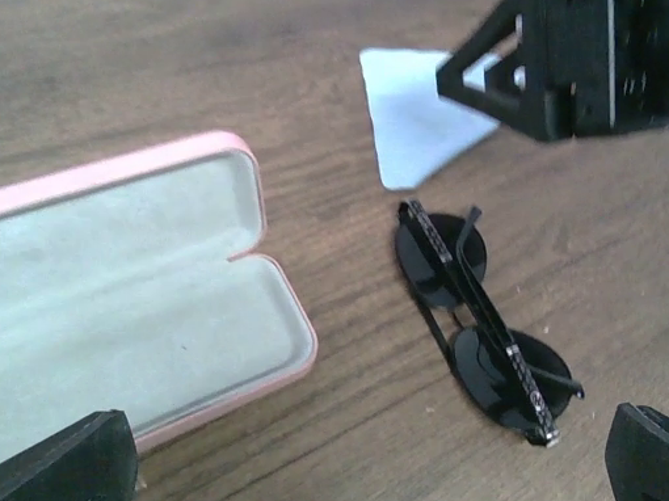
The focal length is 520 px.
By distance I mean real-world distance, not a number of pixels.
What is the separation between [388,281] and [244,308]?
0.261 ft

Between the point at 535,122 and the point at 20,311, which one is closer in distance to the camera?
the point at 535,122

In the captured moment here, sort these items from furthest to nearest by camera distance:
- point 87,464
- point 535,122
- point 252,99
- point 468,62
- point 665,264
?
point 252,99 > point 665,264 > point 468,62 > point 535,122 > point 87,464

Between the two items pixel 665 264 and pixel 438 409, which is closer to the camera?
pixel 438 409

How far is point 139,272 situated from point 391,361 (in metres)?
0.133

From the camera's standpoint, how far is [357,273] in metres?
0.287

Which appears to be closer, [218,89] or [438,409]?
[438,409]

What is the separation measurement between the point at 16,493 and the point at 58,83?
1.121 ft

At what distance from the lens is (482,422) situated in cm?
24.7

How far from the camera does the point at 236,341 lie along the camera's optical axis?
0.258m

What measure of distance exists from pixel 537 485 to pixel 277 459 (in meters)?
0.121

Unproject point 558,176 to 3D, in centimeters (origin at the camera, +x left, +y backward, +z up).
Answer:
(-15.3, -34.1, 5.1)

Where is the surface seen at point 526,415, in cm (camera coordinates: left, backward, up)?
(-9.1, -23.7, -7.8)

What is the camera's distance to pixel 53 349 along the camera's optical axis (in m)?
0.251

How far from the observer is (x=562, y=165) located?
347mm

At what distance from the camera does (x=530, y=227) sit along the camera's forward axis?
31.6 cm

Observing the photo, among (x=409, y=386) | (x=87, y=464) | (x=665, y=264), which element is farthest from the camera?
(x=665, y=264)

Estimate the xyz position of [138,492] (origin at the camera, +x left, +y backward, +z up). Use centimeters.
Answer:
(8.2, -22.0, -10.2)

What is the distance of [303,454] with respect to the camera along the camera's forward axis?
233 millimetres

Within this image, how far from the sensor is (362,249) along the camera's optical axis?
0.296m

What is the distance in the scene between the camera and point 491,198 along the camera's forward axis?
1.066 ft

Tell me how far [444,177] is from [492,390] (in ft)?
0.470

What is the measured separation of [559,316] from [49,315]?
0.867 ft
